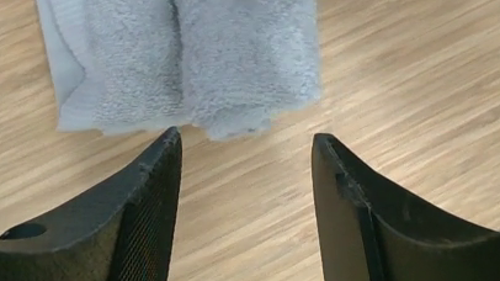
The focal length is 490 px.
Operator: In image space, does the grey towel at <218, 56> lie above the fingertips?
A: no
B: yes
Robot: B
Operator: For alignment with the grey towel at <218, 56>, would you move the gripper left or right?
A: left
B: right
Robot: A
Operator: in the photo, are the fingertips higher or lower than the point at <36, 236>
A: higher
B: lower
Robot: A
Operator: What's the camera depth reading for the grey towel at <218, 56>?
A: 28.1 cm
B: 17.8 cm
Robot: B
